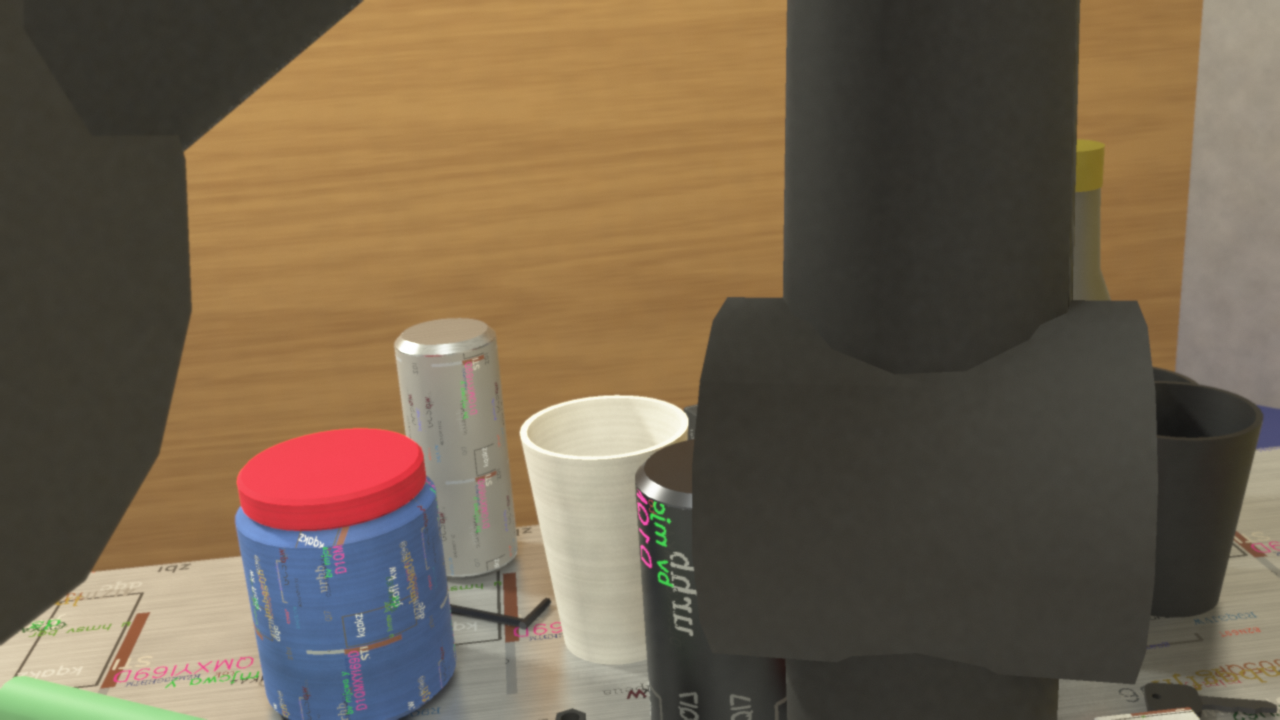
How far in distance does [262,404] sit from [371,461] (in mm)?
503

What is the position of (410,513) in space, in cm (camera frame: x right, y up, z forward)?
(-9.9, -6.7, 57.0)

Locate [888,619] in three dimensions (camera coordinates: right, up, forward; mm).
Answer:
(55, -58, 293)

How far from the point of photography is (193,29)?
6.45 inches

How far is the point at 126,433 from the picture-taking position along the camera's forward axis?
165 millimetres

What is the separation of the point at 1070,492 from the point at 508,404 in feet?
2.702

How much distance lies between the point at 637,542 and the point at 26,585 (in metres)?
0.458

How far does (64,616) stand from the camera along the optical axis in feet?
2.297

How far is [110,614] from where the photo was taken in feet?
2.294

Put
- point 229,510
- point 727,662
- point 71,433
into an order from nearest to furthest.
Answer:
point 71,433
point 727,662
point 229,510

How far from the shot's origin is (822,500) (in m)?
0.287

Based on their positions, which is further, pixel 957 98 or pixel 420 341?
pixel 420 341

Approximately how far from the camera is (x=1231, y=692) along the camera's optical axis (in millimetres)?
572

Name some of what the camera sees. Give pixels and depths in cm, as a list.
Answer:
- cup [596, 514]: 58.8 cm
- can [461, 438]: 68.2 cm

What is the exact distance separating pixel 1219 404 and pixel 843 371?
0.423 metres

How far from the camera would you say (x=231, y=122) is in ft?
3.211

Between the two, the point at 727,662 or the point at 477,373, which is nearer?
the point at 727,662

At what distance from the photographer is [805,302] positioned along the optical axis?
1.016ft
